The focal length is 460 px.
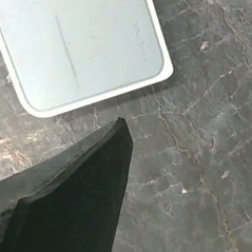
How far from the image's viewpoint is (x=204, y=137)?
0.25 metres

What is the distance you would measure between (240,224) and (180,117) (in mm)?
72

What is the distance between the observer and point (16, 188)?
0.327 ft

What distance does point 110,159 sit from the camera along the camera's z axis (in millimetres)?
132

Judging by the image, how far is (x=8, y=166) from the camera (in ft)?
0.81

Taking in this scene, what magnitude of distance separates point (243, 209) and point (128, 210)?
6.4 centimetres

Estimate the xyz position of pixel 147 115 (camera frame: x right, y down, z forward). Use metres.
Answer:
(0.012, -0.006, 0.246)

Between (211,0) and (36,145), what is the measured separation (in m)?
0.12

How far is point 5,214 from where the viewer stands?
3.30 inches

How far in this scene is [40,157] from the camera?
0.25m

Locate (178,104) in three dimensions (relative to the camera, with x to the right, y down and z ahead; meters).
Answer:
(0.029, -0.011, 0.246)

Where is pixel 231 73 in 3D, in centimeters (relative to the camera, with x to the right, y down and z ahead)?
(5.7, -2.9, 24.4)

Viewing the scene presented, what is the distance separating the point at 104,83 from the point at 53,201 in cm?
12.8

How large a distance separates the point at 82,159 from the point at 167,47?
140 mm

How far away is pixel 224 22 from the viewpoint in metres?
0.24

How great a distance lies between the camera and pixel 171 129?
24.8 centimetres

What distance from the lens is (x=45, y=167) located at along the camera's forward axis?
111 millimetres

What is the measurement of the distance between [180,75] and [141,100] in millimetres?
24
